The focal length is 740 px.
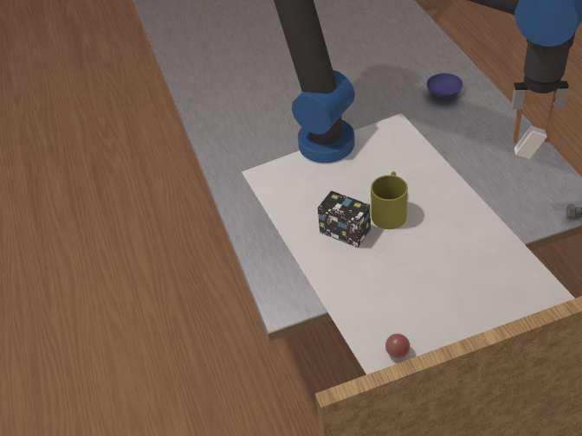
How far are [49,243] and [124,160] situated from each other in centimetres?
44.3

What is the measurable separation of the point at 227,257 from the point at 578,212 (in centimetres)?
121.7

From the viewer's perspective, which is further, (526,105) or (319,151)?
(526,105)

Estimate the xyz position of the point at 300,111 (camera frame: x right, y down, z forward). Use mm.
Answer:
(20, -229, 1575)

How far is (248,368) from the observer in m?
2.084

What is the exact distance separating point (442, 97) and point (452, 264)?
0.513 metres

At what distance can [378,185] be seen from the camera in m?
1.487

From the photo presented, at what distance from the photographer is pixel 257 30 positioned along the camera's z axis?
204.6cm

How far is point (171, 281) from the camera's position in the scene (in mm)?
2332

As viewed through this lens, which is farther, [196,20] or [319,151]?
[196,20]

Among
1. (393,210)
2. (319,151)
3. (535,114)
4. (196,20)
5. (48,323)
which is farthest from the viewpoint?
(535,114)

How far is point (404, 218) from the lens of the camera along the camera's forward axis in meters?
1.488

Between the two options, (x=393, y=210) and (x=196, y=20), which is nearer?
(x=393, y=210)

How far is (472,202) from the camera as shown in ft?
4.983

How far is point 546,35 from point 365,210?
469 millimetres

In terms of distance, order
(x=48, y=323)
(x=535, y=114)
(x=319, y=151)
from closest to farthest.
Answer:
(x=319, y=151), (x=48, y=323), (x=535, y=114)

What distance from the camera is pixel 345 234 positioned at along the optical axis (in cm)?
145.4

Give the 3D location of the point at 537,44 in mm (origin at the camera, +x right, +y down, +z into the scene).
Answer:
(397, -280, 1180)

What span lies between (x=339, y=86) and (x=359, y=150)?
0.170 meters

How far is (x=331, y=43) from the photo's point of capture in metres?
1.970

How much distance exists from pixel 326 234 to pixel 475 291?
31.8 centimetres

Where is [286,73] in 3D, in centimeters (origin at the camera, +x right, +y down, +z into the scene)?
(-1.2, -37.1, 189.3)

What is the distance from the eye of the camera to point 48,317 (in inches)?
89.75
